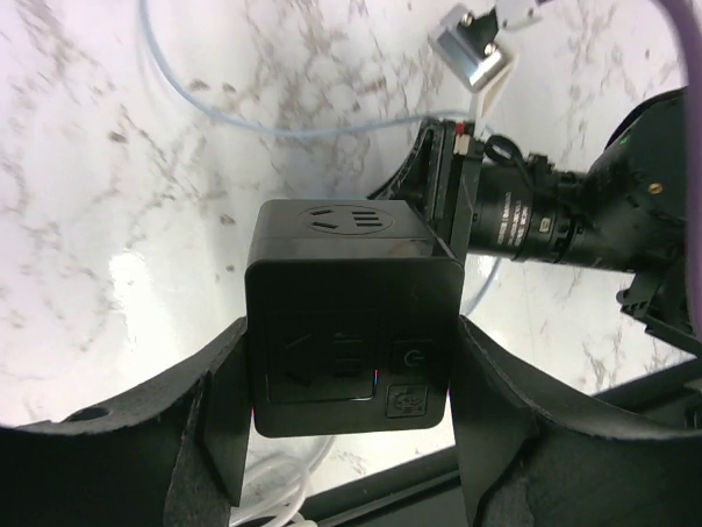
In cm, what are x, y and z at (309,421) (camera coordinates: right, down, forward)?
(-1.2, 4.7, 13.4)

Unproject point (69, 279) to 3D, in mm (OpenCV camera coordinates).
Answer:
(-179, 10, 291)

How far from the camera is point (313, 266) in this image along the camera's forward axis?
115mm

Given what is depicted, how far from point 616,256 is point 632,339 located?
0.794 feet

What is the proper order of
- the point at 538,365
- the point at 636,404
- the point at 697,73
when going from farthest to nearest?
the point at 636,404
the point at 538,365
the point at 697,73

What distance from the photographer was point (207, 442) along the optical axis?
9.2 cm

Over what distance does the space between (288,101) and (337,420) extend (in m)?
0.256

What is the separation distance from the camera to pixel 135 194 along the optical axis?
30.1cm

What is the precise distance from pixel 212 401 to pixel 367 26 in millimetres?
326

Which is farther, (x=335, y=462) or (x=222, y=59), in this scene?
(x=335, y=462)

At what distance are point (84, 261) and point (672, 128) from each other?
1.071ft

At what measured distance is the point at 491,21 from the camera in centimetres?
23.1

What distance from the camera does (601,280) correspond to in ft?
1.390

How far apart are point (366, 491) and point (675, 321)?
0.832 feet

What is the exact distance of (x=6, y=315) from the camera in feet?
0.924

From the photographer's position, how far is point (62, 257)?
290 millimetres

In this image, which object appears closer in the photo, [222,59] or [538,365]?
[222,59]

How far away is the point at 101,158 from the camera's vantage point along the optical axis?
11.58 inches

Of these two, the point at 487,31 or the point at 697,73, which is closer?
the point at 697,73

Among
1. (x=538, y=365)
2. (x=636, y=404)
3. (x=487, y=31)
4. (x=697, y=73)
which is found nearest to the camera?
(x=697, y=73)

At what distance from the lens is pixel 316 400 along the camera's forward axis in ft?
0.430

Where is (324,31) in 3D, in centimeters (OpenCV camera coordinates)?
(-1.9, -16.9, 33.4)

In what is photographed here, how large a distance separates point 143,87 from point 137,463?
295 mm
